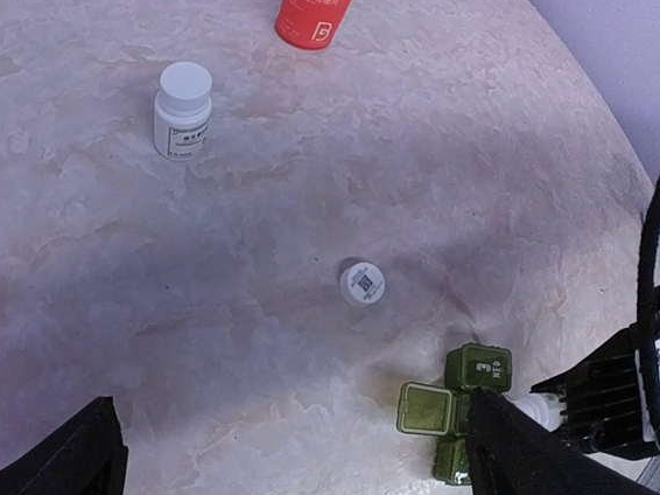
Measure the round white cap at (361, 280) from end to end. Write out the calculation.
Physical size: about 2.6 cm
Edge pixels: (358, 262), (366, 305)
Size in the image = sqrt((366 - 358)^2 + (305 - 262)^2) = 44 px
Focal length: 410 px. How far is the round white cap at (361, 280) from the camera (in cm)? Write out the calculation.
Distance from the camera = focal length * physical size / size in the image = 410 * 2.6 / 44 = 24.2 cm
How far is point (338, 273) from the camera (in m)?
0.251
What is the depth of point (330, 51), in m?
0.340
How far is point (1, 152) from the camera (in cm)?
22.1
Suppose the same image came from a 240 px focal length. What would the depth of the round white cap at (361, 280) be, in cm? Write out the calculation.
Distance from the camera = focal length * physical size / size in the image = 240 * 2.6 / 44 = 14.2 cm
